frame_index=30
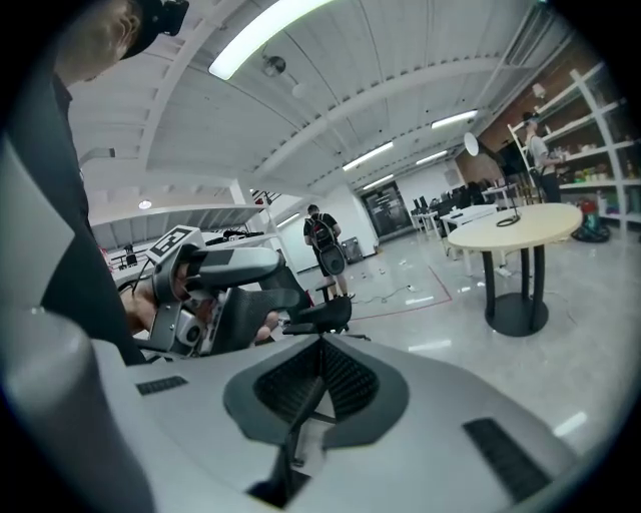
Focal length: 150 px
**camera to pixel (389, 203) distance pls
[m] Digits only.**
5.00

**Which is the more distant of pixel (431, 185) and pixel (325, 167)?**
pixel (431, 185)

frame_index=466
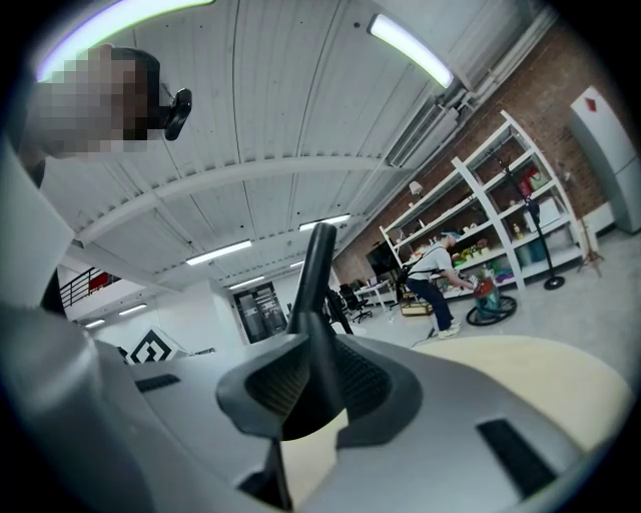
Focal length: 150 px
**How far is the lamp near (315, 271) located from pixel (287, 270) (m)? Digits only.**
5.06

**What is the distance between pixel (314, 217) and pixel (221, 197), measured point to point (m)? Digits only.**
2.14

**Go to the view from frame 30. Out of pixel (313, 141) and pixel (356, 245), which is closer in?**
pixel (313, 141)

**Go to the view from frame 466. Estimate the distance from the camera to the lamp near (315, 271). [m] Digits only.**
0.16

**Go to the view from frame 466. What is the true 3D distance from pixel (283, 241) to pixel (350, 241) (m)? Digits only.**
2.37

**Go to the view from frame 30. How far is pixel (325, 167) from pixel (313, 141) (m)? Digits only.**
1.22

